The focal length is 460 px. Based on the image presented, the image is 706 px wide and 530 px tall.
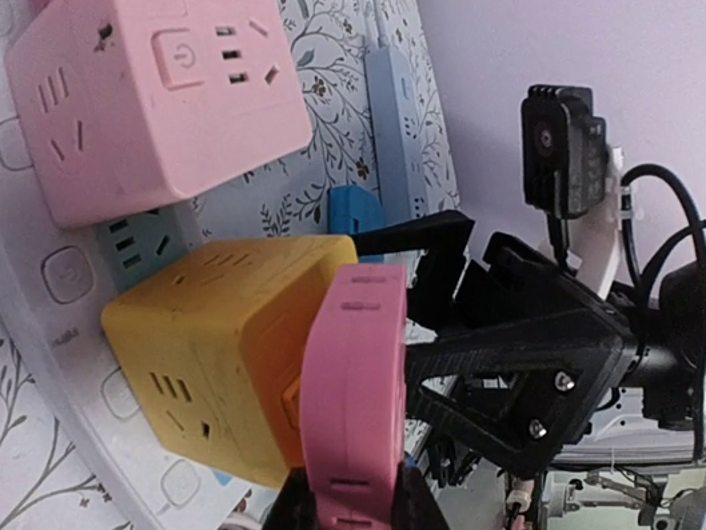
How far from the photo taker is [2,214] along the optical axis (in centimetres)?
9.9

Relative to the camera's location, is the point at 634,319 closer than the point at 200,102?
No

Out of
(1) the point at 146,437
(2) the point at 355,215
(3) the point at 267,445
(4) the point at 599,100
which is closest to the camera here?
(3) the point at 267,445

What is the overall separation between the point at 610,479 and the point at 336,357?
1.368 metres

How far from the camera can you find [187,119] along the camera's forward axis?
8.9cm

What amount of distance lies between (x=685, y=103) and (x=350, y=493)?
2.078 ft

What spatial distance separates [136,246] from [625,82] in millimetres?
601

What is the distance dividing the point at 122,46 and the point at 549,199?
162 millimetres

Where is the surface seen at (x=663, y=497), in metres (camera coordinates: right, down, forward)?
(0.573, 0.433, 0.630)

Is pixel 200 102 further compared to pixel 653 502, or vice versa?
pixel 653 502

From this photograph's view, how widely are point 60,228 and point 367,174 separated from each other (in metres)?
0.270

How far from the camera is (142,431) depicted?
5.25 inches

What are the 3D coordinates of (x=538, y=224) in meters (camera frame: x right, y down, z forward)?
(0.256, -0.055, 0.591)

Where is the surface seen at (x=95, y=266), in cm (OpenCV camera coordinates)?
(-7.9, 0.1, 12.5)

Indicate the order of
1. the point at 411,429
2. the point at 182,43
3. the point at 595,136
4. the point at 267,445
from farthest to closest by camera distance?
the point at 411,429
the point at 595,136
the point at 267,445
the point at 182,43

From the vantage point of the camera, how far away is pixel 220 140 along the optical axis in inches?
3.83

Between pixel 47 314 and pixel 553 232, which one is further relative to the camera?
pixel 553 232

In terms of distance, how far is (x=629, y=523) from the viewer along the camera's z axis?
357.7cm

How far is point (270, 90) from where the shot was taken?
0.114 metres

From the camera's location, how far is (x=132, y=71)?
0.077 metres

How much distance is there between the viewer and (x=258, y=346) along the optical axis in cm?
10.1

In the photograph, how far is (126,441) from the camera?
0.128 metres

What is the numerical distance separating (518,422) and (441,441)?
12.31 inches
